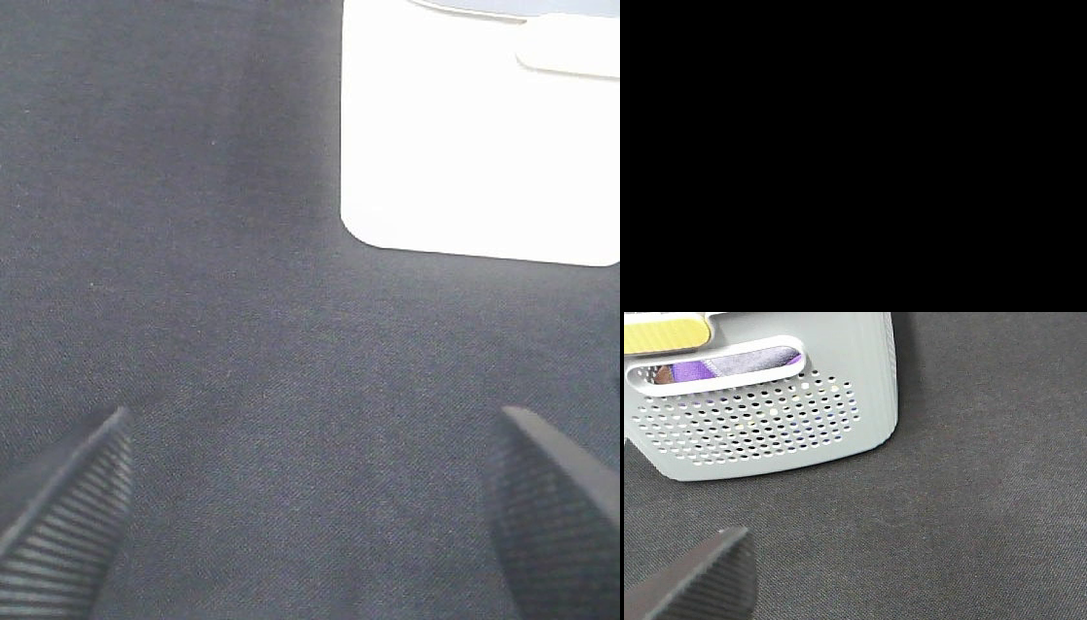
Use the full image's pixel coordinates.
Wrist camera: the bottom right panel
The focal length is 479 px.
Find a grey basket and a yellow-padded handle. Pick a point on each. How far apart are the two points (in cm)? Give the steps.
Grey basket: pixel (761, 406), depth ≈ 35.5 cm
Yellow-padded handle: pixel (664, 333), depth ≈ 28.6 cm
Difference in the image plane ≈ 5.1 cm
Depth difference = 35.5 − 28.6 = 6.9 cm
Straight-line distance = √(difference in the image plane² + depth difference²) = √(5.1² + 6.9²) = 8.6 cm
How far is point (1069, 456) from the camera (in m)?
0.418
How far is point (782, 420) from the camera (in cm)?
37.3
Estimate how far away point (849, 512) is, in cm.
40.1
